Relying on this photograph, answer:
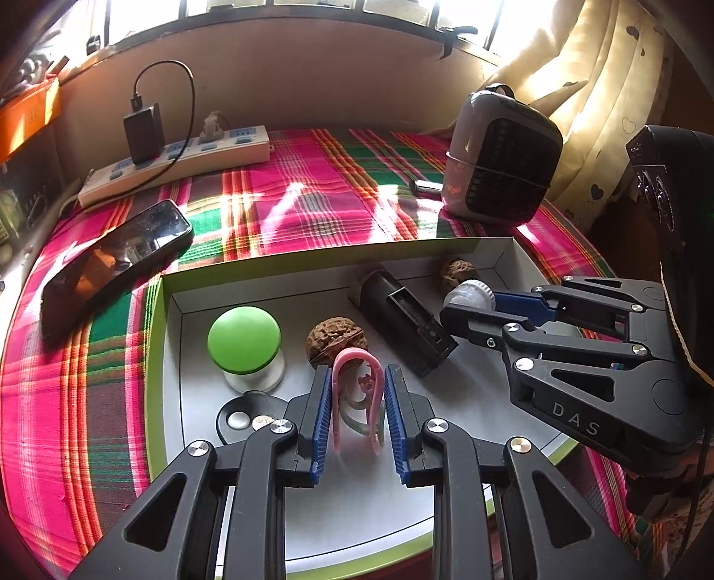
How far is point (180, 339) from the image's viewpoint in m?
0.135

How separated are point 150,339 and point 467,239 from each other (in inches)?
7.66

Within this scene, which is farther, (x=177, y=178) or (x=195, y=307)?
(x=177, y=178)

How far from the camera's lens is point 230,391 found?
0.407 feet

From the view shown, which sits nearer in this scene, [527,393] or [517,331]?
[527,393]

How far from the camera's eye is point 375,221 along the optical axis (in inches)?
8.95

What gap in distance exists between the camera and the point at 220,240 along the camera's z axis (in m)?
0.187

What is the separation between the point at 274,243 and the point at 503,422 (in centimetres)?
19.4

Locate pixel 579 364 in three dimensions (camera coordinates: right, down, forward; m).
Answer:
(0.086, 0.024, 0.079)

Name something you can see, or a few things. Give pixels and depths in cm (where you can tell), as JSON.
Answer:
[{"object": "green-lidded jar", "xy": [245, 339], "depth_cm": 11.1}, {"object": "pink hair clip", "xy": [357, 362]}, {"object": "white power strip", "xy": [179, 165], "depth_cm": 22.9}, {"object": "walnut", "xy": [337, 339], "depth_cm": 12.7}, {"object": "white cap", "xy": [470, 295], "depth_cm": 14.3}, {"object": "black phone", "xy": [116, 263]}]

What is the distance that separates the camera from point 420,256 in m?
0.173

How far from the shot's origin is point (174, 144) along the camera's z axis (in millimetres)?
251

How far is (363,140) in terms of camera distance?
0.357 m

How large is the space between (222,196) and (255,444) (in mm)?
233

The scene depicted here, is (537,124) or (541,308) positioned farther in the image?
(537,124)

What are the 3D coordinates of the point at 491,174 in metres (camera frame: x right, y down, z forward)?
(0.119, -0.115, 0.204)

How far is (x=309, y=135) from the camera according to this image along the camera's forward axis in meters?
0.343

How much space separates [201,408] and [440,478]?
11.4 cm
